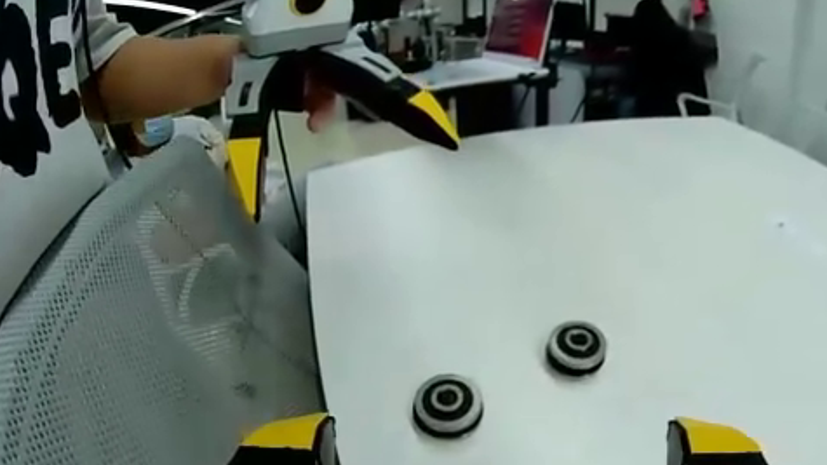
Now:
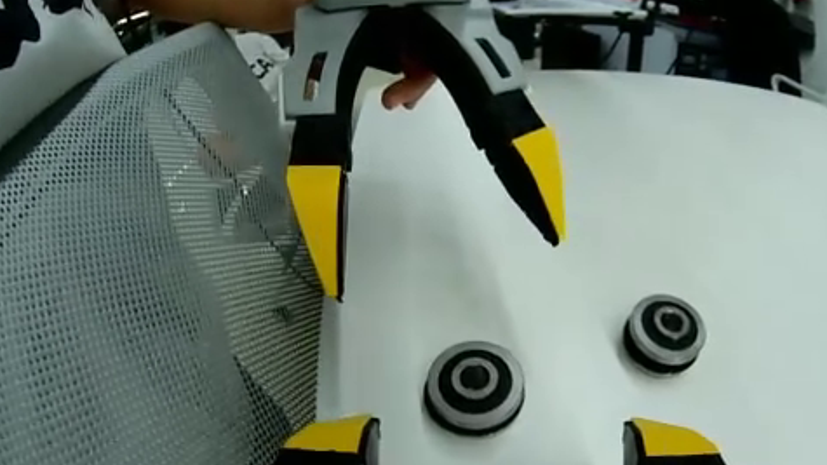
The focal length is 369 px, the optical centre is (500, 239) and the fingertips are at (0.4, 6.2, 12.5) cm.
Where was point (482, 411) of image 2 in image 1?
[456, 418]
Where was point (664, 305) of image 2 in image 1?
[572, 329]
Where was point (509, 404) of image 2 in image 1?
[473, 412]
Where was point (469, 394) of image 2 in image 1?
[444, 408]
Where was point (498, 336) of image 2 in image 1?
[457, 368]
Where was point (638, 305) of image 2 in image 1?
[552, 332]
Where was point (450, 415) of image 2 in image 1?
[433, 424]
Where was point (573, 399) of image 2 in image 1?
[517, 404]
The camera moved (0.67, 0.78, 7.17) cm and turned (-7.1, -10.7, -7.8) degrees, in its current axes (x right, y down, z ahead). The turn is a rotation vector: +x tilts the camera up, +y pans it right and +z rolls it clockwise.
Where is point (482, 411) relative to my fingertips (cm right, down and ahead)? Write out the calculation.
Match in image 1: (456, 418)
Lens distortion: too large to triangulate
Estimated depth: about 13.5 cm
Right of the camera: about -0.7 cm
Down from the camera: about 6.8 cm
Offset = (right, down, depth) - fingertips = (-0.7, 6.8, 13.5) - (0.4, 6.2, 12.5) = (-1.1, 0.6, 1.0) cm
Between the fingers? maybe
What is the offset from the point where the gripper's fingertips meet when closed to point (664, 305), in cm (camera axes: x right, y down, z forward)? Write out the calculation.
Match in image 1: (572, 329)
Lens distortion: too large to triangulate
Estimated depth: about 17.4 cm
Right of the camera: about 8.4 cm
Down from the camera: about 3.4 cm
Offset = (right, down, depth) - fingertips = (8.4, 3.4, 17.4) - (0.4, 6.2, 12.5) = (8.0, -2.8, 4.9) cm
Between the fingers? no
